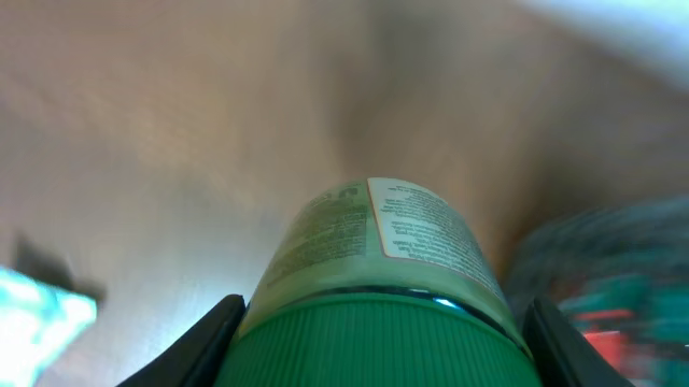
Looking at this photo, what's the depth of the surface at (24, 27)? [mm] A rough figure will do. 317 mm.
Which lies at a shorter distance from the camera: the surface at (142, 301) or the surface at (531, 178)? The surface at (142, 301).
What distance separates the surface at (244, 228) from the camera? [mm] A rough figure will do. 330 mm.
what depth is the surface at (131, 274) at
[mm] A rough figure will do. 308 mm.
